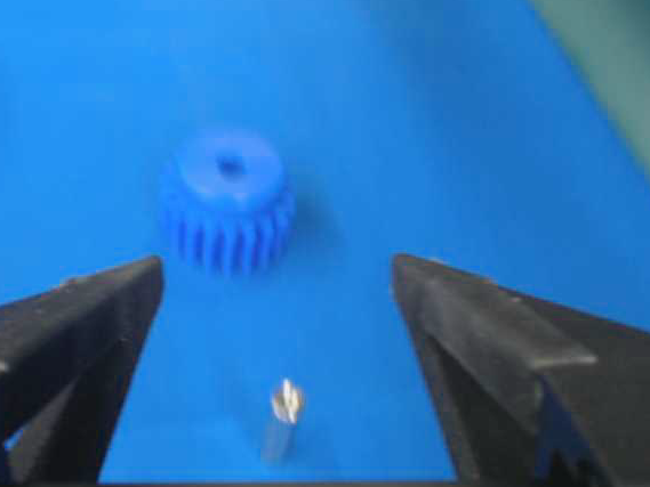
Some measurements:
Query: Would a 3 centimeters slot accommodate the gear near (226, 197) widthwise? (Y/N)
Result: N
